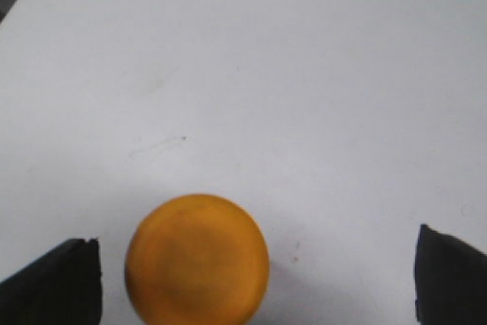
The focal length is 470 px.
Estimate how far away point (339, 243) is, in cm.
21.0
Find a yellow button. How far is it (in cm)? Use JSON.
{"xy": [196, 264], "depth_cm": 12.4}
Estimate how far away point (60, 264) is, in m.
0.088
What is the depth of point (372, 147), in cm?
22.2
